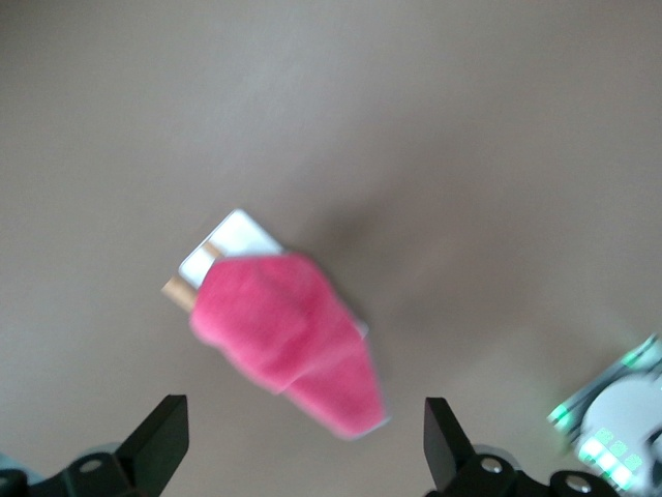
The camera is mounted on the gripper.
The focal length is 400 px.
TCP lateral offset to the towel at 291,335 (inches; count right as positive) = -1.3
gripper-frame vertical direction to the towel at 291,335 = down
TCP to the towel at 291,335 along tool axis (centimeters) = 23.7
